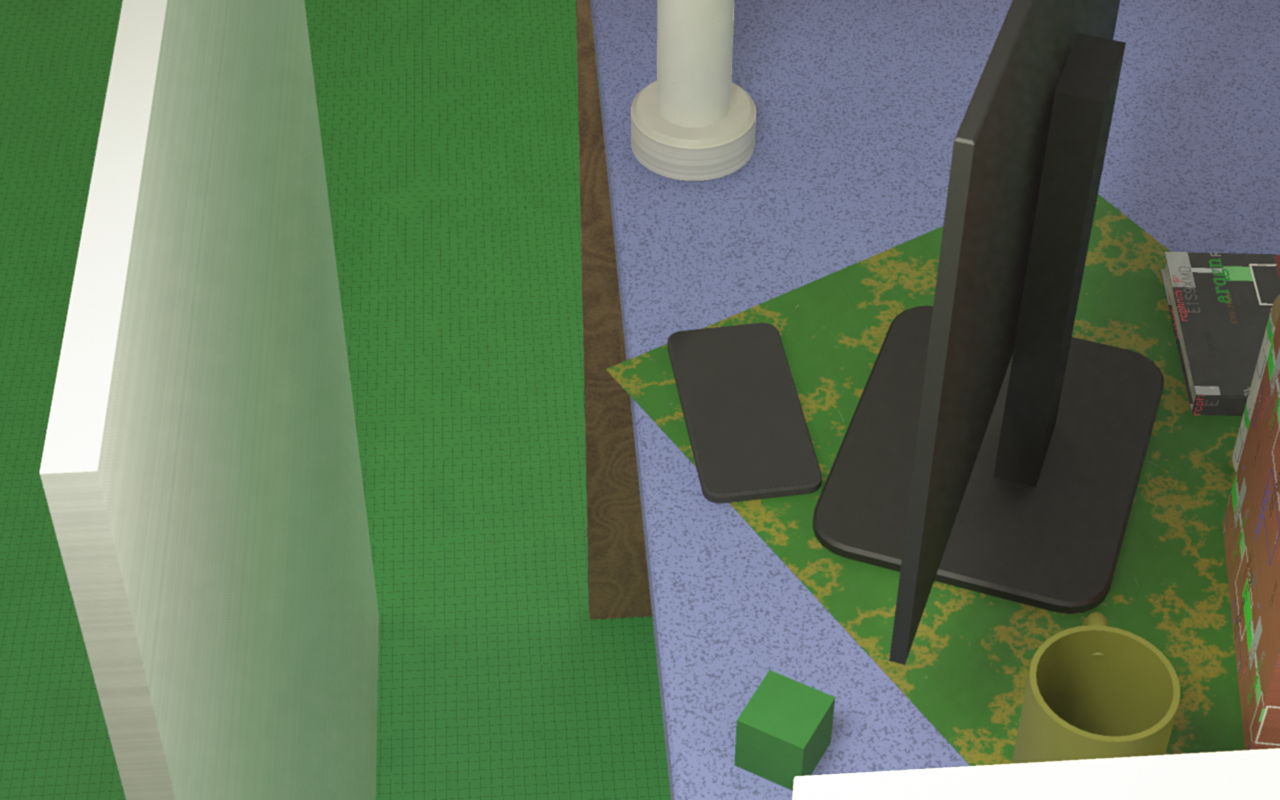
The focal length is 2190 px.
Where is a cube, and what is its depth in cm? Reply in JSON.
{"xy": [783, 730], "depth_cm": 109.9}
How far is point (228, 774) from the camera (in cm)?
107.5
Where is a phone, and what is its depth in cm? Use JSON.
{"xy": [743, 413], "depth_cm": 130.7}
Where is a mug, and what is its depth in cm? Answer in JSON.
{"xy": [1096, 697], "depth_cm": 108.9}
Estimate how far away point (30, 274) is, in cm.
257.5
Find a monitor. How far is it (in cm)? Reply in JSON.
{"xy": [984, 314], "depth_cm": 102.4}
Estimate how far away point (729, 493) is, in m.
1.260
